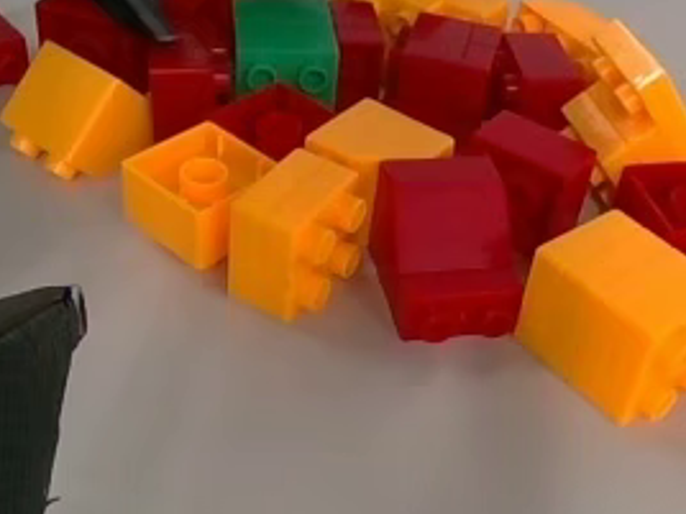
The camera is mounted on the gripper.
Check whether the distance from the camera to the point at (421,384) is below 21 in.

Yes.

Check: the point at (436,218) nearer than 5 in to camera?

No.

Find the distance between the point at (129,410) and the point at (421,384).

Roughly 2.7 in.

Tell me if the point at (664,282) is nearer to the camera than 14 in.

Yes.

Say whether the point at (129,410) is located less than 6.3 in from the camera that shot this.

No.

